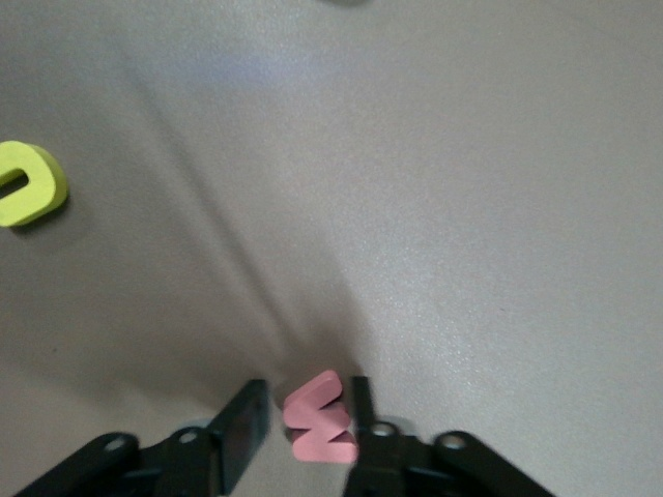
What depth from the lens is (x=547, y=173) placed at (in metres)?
0.152

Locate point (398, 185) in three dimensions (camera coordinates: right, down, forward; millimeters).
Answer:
(23, -23, 145)

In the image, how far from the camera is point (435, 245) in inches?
5.89

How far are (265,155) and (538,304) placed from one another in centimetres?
12.0

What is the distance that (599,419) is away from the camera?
16.9 centimetres

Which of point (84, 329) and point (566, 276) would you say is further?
point (566, 276)

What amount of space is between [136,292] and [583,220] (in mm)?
170

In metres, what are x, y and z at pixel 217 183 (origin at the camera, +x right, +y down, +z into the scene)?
(-0.040, -0.023, 0.137)

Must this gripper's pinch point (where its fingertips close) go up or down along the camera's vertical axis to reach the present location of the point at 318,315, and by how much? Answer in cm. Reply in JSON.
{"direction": "up", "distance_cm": 3.6}

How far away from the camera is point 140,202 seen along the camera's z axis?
13.5 centimetres

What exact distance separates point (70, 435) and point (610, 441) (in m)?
0.216

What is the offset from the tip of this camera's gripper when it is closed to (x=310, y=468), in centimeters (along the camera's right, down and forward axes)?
(0.2, 2.5, -0.9)

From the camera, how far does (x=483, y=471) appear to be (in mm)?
96

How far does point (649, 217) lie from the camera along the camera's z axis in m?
0.160

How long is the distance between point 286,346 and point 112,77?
0.108m

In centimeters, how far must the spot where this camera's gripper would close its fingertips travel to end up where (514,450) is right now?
8.9

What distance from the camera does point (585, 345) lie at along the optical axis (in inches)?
6.44

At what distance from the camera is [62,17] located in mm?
125

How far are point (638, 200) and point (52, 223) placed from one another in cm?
21.7

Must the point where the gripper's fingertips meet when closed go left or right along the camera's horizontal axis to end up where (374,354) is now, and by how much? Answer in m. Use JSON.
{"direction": "right", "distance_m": 0.026}

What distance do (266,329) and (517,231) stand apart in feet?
0.334

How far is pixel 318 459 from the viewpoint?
13.9 cm

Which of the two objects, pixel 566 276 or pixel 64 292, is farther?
pixel 566 276

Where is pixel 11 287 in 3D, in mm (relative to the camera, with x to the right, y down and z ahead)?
(-108, 12, 133)

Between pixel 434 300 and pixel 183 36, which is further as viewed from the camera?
pixel 434 300
